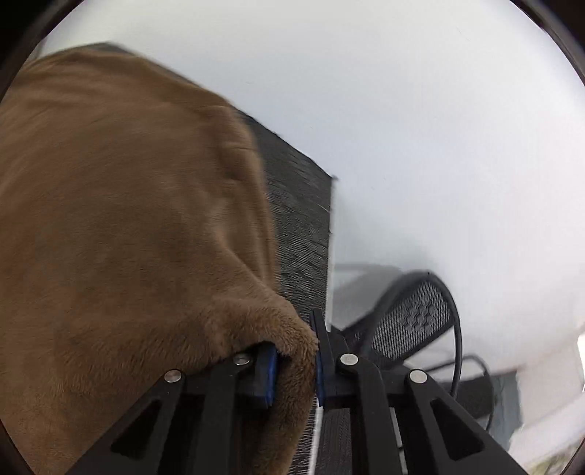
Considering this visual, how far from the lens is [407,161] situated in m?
0.403

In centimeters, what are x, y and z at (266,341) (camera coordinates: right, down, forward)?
(-1.1, 3.7, 8.9)

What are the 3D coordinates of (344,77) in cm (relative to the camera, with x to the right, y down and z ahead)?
(9.1, -31.6, 31.3)

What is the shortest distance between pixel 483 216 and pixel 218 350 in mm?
631

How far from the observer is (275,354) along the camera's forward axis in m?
0.084

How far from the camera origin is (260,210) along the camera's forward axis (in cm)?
21.5

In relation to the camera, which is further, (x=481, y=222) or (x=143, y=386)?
(x=481, y=222)

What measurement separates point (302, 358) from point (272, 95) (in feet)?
1.449

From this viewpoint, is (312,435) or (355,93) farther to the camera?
(355,93)

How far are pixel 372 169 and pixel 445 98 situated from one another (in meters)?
0.228

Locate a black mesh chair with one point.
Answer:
(413, 322)

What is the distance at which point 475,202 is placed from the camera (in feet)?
1.349

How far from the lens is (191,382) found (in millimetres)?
66

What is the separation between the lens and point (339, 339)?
0.093 m

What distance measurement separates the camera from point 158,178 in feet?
0.547

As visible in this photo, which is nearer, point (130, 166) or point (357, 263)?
point (130, 166)

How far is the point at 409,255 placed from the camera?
563 millimetres

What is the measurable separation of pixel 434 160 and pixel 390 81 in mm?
188
